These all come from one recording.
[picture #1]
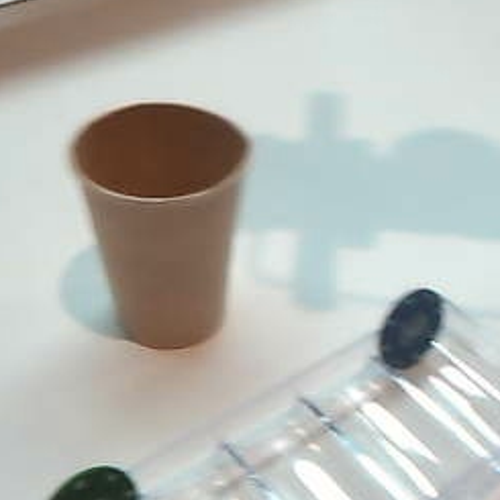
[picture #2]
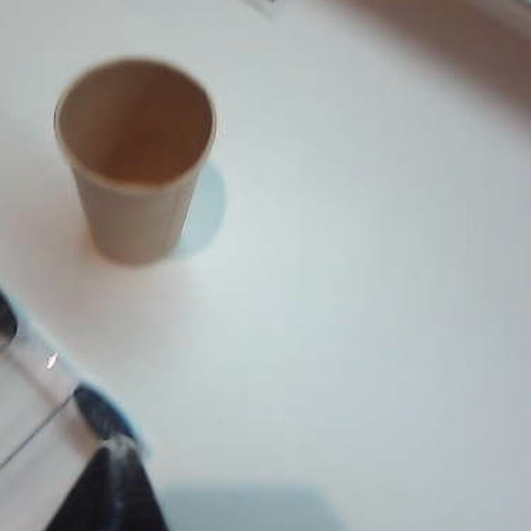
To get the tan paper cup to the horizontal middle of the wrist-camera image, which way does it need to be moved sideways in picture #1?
Right
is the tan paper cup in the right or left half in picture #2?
Left
